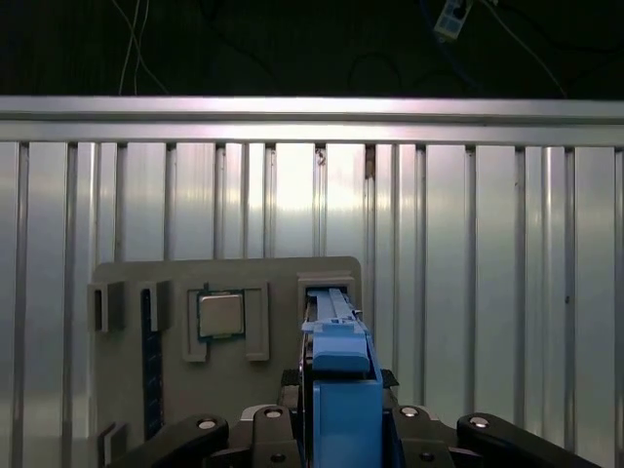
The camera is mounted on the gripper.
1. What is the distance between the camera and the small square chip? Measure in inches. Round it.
about 11 inches
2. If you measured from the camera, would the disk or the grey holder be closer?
the disk
